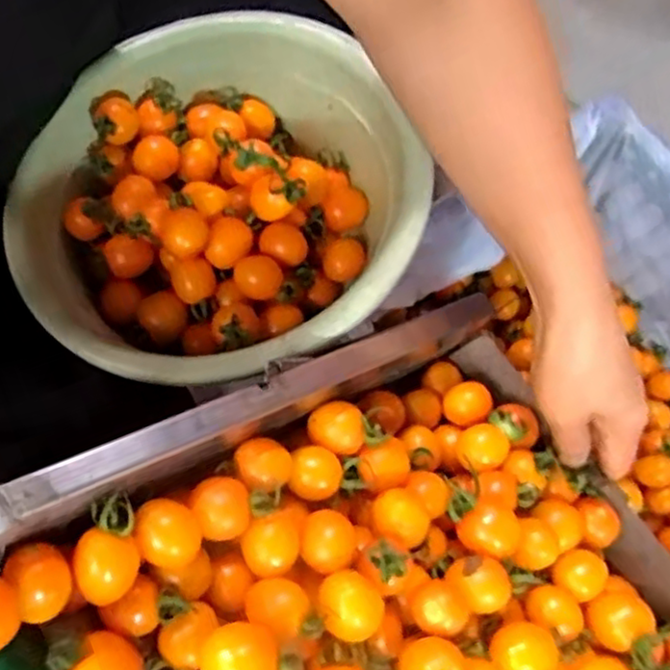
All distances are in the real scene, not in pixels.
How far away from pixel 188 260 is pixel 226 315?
51 mm

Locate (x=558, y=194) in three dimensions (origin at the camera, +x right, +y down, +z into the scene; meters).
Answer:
(0.108, -0.070, 0.373)

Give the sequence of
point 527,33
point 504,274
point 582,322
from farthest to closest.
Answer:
1. point 504,274
2. point 582,322
3. point 527,33

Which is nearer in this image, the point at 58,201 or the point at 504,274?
the point at 58,201

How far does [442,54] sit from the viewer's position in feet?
1.164

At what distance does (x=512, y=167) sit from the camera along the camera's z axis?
0.369 metres

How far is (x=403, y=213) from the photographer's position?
16.16 inches

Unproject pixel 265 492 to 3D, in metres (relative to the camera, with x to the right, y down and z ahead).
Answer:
(-0.037, 0.079, 0.340)

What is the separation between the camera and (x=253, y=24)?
18.28 inches

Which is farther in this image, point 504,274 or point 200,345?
point 504,274

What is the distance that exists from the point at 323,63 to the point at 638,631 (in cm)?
39.7

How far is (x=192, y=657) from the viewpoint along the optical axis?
12.13 inches

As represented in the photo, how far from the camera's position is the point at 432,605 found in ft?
1.162

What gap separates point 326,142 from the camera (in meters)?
0.508

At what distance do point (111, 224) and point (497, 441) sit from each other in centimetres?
28.4

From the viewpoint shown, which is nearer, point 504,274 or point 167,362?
point 167,362

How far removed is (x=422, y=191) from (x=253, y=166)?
113 millimetres

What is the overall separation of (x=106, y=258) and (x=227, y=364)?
0.132 meters

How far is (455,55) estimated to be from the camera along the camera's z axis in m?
0.353

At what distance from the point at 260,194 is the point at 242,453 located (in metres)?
0.176

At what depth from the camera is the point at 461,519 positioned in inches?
15.59

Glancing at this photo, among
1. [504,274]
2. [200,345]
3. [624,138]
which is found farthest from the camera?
[504,274]

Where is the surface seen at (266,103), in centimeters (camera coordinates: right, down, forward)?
(-5.4, -16.9, 51.0)
